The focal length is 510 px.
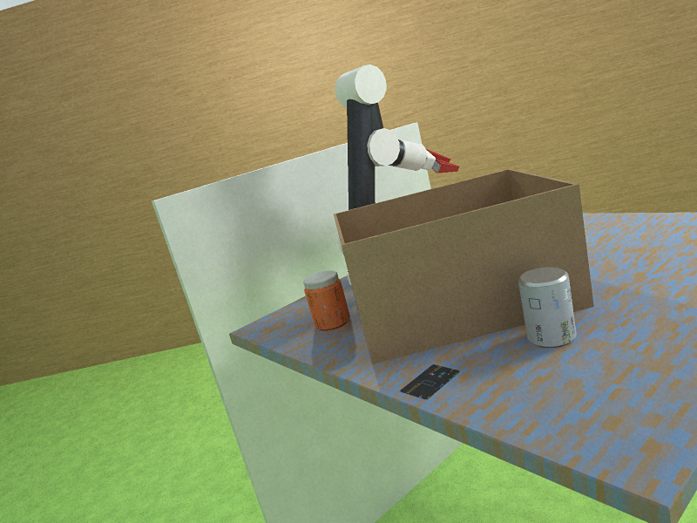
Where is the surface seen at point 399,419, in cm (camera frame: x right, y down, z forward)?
(18.2, 56.5, 182.4)

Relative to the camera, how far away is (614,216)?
4.384 feet

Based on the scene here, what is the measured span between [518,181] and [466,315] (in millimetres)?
360

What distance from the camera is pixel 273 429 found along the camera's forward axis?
4.909ft

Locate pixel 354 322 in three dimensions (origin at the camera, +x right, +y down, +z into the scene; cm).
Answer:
(1.2, 12.9, 108.9)

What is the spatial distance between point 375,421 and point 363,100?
1.079m

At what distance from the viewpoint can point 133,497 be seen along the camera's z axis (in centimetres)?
225.3

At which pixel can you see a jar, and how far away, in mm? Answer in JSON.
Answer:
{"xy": [326, 300], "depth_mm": 1053}

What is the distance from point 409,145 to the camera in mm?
1317

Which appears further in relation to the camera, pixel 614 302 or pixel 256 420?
pixel 256 420

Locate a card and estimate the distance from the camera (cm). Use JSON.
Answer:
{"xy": [429, 382], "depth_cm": 78.7}

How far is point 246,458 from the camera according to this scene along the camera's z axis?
1.447 metres

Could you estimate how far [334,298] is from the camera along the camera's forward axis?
1058 mm

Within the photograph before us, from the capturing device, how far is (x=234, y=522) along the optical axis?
6.394 ft

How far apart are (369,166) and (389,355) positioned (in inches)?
21.29

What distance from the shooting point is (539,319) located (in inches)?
30.92

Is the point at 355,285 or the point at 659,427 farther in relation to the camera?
the point at 355,285

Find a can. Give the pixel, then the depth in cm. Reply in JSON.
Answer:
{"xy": [547, 307], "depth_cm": 77.3}

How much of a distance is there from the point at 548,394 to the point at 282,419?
993 millimetres

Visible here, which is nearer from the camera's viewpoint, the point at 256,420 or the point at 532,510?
the point at 256,420
